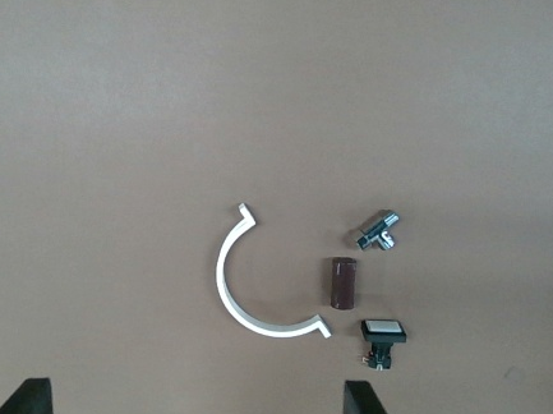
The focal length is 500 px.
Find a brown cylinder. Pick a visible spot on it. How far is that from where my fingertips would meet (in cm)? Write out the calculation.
Where the fingertips would meet: at (197, 408), depth: about 16.4 cm
Brown cylinder: at (342, 298), depth: about 61.6 cm
Ahead = object depth - fingertip depth = 61.6 - 16.4 = 45.2 cm
Right of the fingertips: about 15.2 cm
Down from the fingertips: about 3.3 cm
Straight-line distance = sqrt(ahead^2 + right^2 + down^2) = sqrt(45.2^2 + 15.2^2 + 3.3^2) = 47.8 cm
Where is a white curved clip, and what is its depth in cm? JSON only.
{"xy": [252, 323], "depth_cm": 63.2}
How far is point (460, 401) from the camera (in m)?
0.654
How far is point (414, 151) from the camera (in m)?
0.601
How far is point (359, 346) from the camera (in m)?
0.649
